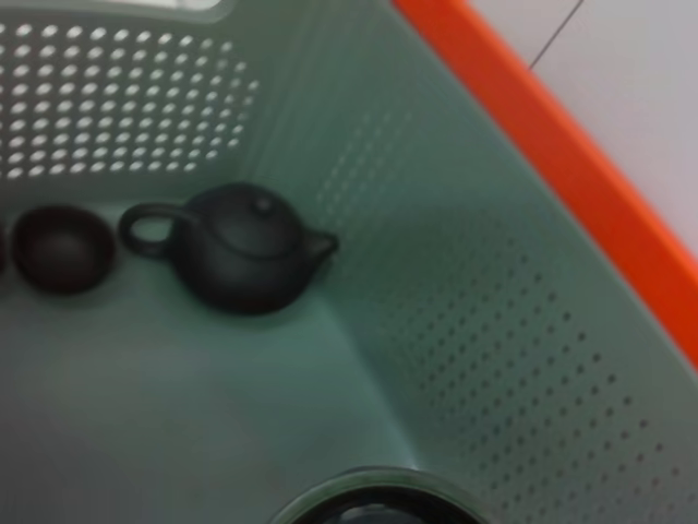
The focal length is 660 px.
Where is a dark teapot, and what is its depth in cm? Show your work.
Location: (238, 245)
Opposite edges: (190, 289), (260, 188)
Size in pixels = √((260 - 190)² + (289 - 188)²) = 123 px
Physical size ≈ 6.6 cm
Depth = focal length · physical size / size in pixels = 660 · 6.6 / 123 = 35.4 cm
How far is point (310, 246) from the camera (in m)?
0.362
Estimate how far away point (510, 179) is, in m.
0.285
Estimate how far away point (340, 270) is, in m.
0.390
